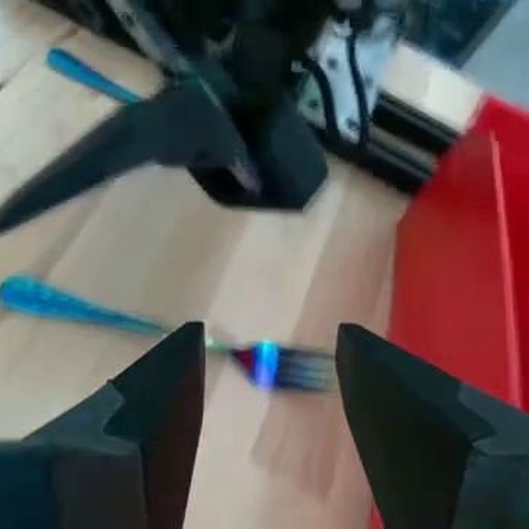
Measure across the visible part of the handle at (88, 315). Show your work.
Real size ≈ 7.1 cm
Edges: (0, 286), (140, 333)
Size in pixels = √((140 - 0)² + (333 - 286)²) = 148 px
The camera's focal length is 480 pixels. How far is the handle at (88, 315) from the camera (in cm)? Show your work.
Depth = focal length · real size / size in pixels = 480 · 7.1 / 148 = 23.0 cm
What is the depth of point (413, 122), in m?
0.361
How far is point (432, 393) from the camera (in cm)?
7.1
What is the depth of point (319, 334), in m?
0.270
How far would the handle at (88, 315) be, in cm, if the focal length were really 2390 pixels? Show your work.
Depth = focal length · real size / size in pixels = 2390 · 7.1 / 148 = 114.7 cm
